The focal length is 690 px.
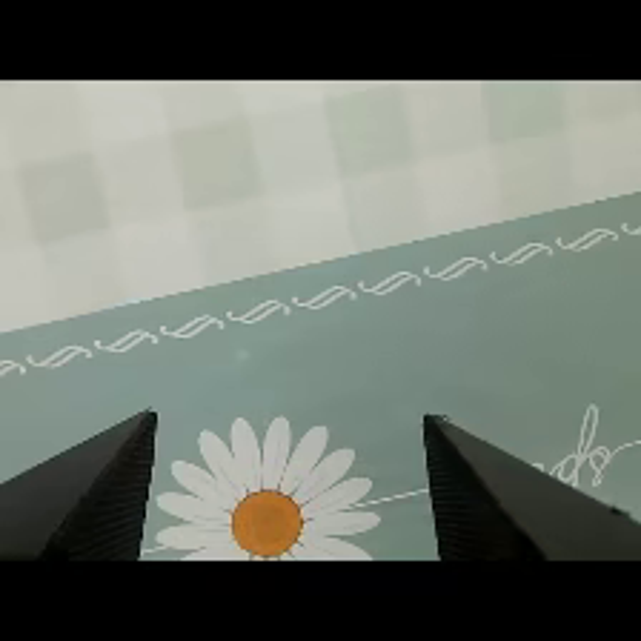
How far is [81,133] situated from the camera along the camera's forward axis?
1.081 ft

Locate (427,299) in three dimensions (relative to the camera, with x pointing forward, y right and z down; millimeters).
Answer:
(351, 66, -17)

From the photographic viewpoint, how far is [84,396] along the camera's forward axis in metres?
0.353

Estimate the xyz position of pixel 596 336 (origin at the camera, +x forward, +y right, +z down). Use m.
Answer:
(0.358, 0.155, 0.002)

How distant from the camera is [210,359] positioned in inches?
13.84

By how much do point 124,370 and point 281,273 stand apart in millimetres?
94

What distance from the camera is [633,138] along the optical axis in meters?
0.341

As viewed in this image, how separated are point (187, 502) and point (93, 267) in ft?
0.432

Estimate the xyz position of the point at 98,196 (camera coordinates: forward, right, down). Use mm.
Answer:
(335, -97, -66)

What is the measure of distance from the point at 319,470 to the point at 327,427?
0.079 feet

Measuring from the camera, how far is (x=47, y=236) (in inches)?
13.30

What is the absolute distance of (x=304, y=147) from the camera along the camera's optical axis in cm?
33.5

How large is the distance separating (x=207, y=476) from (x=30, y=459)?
9.2 centimetres

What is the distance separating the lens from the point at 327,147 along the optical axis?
335mm

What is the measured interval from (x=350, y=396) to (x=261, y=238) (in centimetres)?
9.3

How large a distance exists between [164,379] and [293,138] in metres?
0.137

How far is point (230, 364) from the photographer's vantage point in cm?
35.2

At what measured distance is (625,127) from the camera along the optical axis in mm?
339
